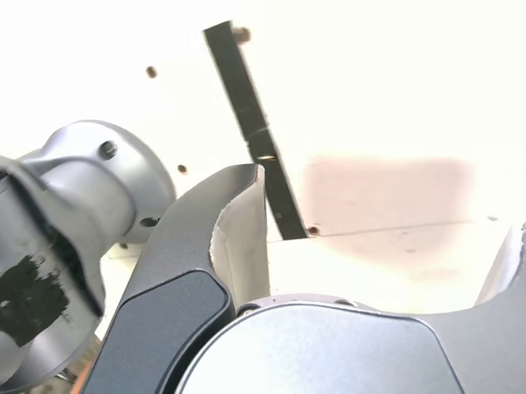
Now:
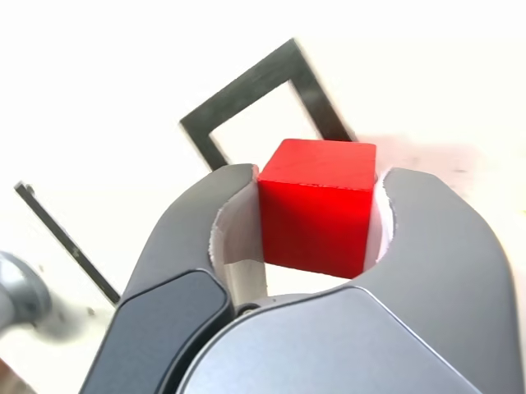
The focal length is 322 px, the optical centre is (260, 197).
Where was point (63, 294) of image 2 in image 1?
hidden
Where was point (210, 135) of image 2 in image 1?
out of view
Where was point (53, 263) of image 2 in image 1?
[210, 165]
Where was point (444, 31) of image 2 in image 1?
out of view
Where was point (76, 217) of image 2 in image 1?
[305, 101]
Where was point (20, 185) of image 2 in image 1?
[223, 28]
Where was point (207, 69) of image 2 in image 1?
out of view
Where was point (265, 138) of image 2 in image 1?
out of view
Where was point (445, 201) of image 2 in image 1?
out of view
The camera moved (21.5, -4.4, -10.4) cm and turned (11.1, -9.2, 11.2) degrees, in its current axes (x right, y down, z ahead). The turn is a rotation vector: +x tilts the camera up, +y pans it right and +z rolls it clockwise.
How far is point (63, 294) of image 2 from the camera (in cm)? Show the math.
Match in image 1: hidden, so can't triangulate
Estimated depth ≈ 34.6 cm
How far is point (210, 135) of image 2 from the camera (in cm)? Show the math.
Match in image 1: out of view, so can't triangulate
Estimated depth ≈ 21.8 cm
